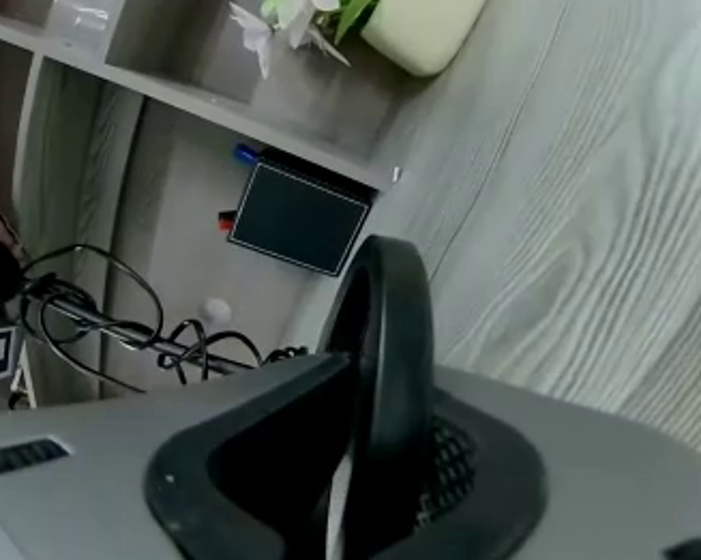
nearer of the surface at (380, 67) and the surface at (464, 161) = the surface at (464, 161)
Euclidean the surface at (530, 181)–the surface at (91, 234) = 20 in
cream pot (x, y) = (427, 3)
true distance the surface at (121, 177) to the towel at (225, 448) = towel not visible
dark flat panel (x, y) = (296, 217)
